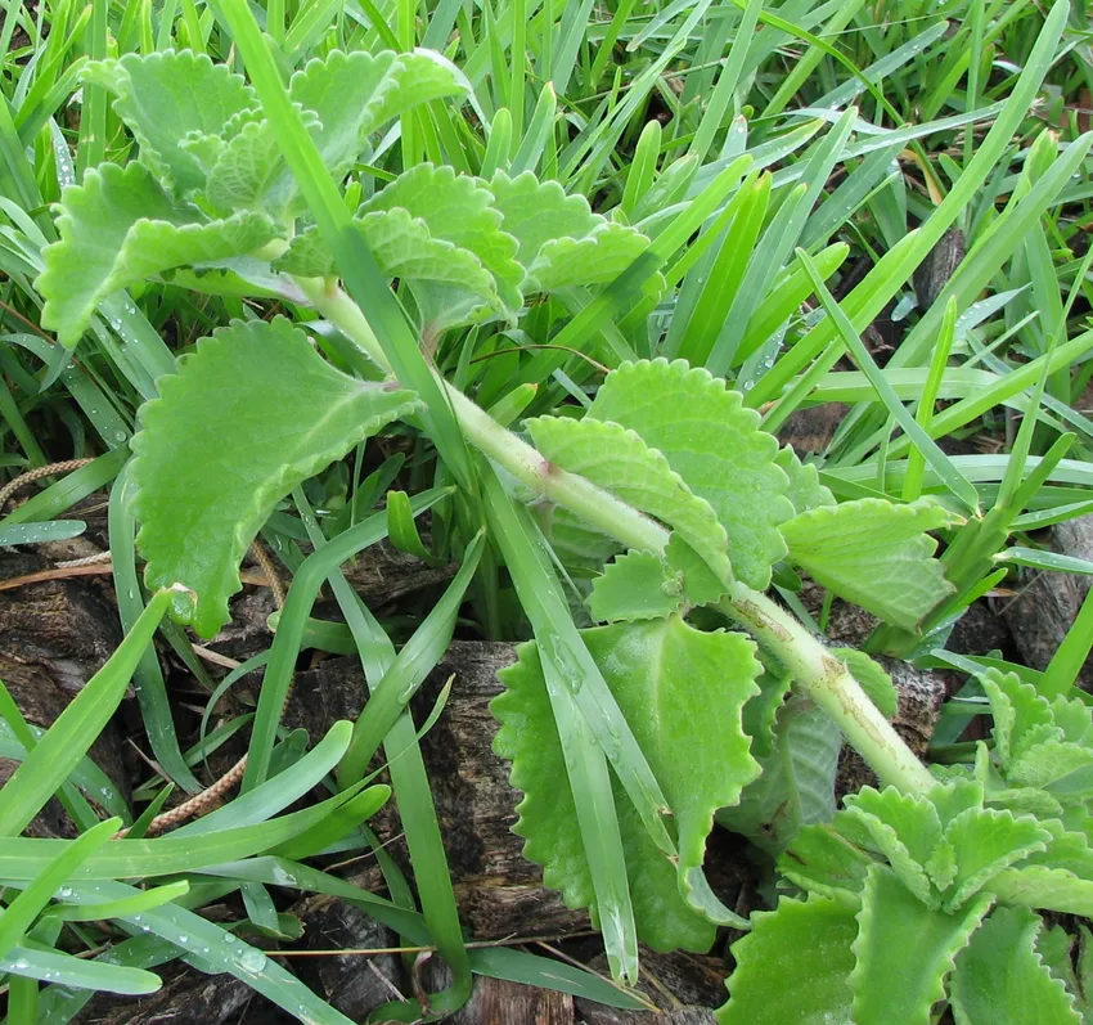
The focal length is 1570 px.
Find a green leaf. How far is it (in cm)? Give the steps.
Location: (669, 749)
Edge pixels: (638, 931), (661, 620)
Apparent size = √((661 - 638)² + (931 - 620)²) = 312 px
Actual size ≈ 5.4 cm
Distance = focal length · actual size / apparent size = 1570 · 5.4 / 312 = 27.2 cm
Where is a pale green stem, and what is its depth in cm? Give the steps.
Location: (652, 536)
Edge pixels: (302, 279), (930, 778)
Apparent size = √((930 - 302)² + (778 - 279)²) = 802 px
Actual size ≈ 14.3 cm
Distance = focal length · actual size / apparent size = 1570 · 14.3 / 802 = 28.0 cm
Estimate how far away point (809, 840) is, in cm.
27.5
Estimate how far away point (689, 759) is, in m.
0.268
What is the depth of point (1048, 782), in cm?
27.8
